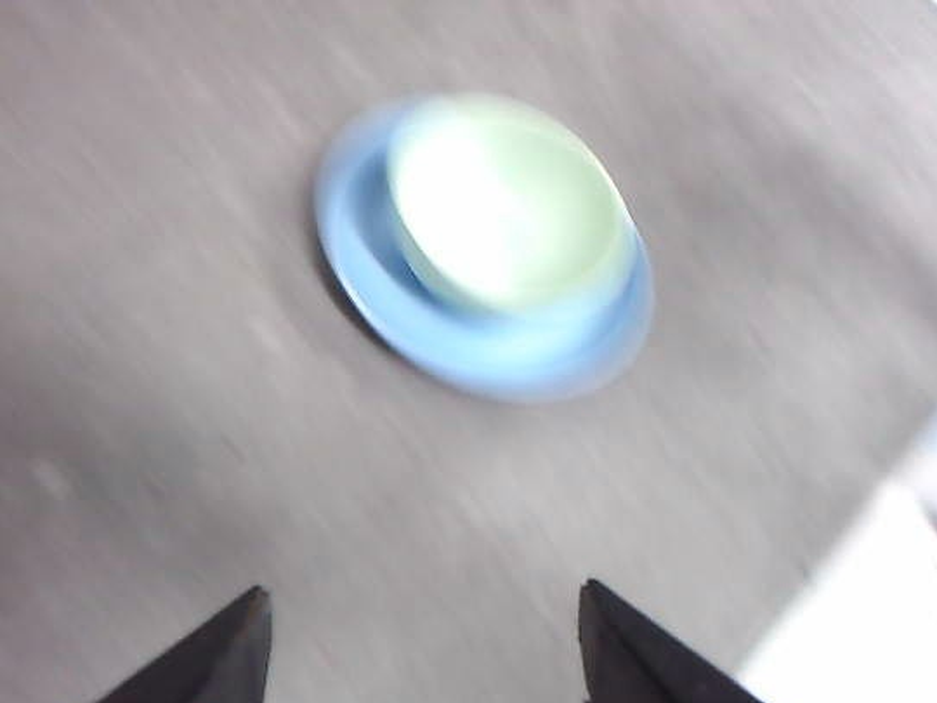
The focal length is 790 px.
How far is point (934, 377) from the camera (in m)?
0.558
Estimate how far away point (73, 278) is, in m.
0.398
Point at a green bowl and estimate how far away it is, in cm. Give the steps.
Location: (512, 224)
Opposite edges: (397, 217), (611, 184)
Apparent size = √((611 - 397)² + (217 - 184)²) = 217 px
Physical size ≈ 12.6 cm
Depth = focal length × physical size / apparent size = 790 × 12.6 / 217 = 45.9 cm
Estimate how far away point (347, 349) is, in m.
0.428
